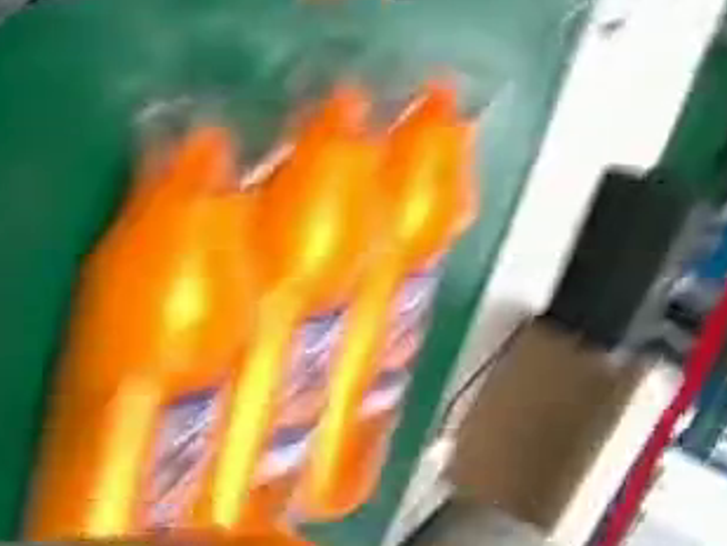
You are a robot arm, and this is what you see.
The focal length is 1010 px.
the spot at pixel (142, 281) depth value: 41 centimeters
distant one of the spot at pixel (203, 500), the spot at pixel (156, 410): The spot at pixel (203, 500)
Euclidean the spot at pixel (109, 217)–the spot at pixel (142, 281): 3 centimeters
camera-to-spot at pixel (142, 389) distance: 42 centimeters
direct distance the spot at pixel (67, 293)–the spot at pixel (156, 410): 6 centimeters
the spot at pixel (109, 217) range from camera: 42 centimeters
